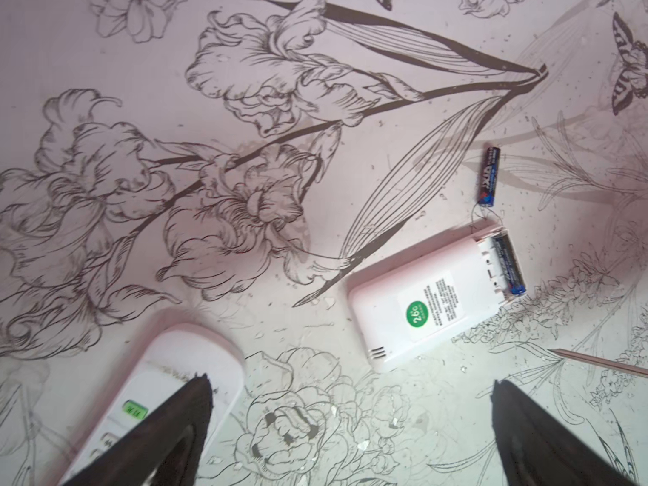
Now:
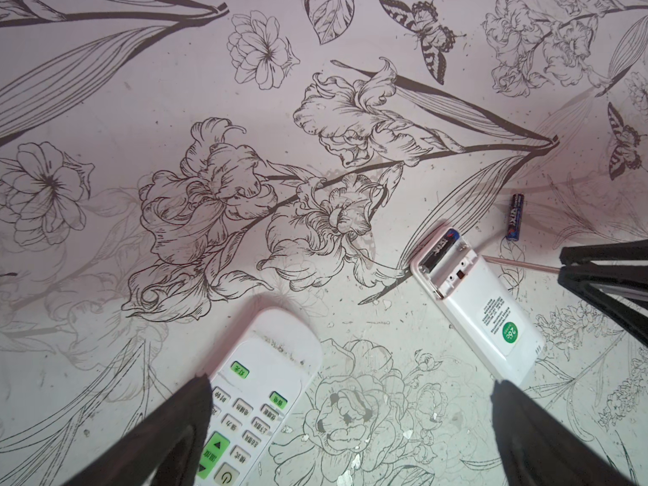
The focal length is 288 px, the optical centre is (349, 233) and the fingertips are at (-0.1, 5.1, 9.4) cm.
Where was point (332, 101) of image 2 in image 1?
[238, 49]
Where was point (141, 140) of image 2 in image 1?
out of view
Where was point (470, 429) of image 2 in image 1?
[437, 430]
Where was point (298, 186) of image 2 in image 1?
[201, 169]
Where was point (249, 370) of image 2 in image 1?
[147, 408]
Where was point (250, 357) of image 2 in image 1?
[146, 393]
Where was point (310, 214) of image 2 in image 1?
[221, 203]
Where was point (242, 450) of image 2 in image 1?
out of view
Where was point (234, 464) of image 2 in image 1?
out of view
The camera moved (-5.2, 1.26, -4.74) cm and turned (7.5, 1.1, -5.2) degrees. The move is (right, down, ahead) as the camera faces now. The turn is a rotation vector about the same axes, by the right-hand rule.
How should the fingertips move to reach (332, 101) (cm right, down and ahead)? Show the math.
Match in image 1: (238, 49)
Lens distortion: small
With the camera's turn undone = (238, 49) rotated by (-7.5, -1.1, 5.2) degrees = (254, 89)
Parallax in x = 254 - 332 = -78 px
Pixels from centre = 254 - 349 = -95 px
Depth = (focal length * move right - pixels from centre * move ahead) / parallax = (288 * (-5.2) - (-95) * (-4.74)) / (-78) = (-1497.6 - 450.3) / (-78) = -1947.9 / (-78) = 25.0 cm
Right of the camera ≈ -1.5 cm
Down from the camera ≈ -10.7 cm
Offset = (right, down, depth) - fingertips = (-1.5, -10.7, 25.0) - (-0.1, 5.1, 9.4) = (-1.4, -15.8, 15.6) cm
Would the fingertips close on that exact spot? no
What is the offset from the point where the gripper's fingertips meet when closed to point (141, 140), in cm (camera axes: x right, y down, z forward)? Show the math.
Match in image 1: out of view, so can't triangulate
Depth by eye ≈ 20.3 cm
Right of the camera ≈ -14.7 cm
Down from the camera ≈ -6.1 cm
Offset = (right, down, depth) - fingertips = (-14.7, -6.1, 20.3) - (-0.1, 5.1, 9.4) = (-14.6, -11.2, 10.9) cm
Would the fingertips close on that exact spot? no
